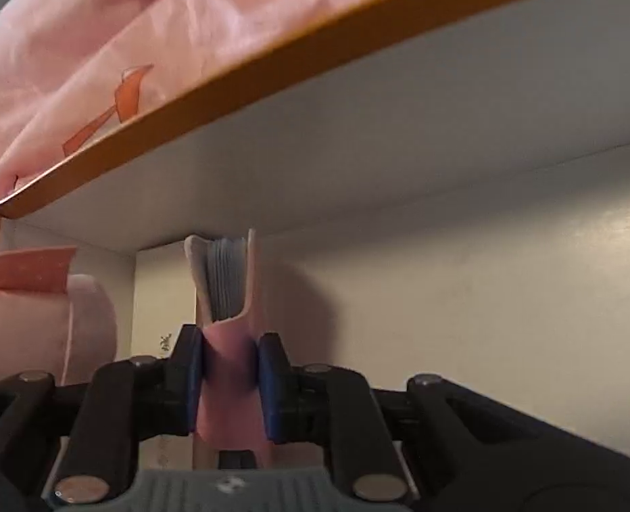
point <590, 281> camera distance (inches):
6.0
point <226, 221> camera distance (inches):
7.9
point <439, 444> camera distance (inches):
2.9
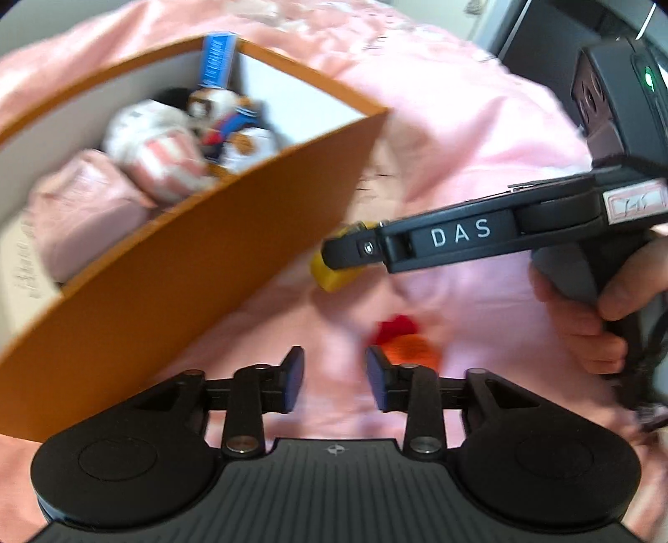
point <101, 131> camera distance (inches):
7.9
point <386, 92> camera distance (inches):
10.9
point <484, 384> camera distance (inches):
3.3
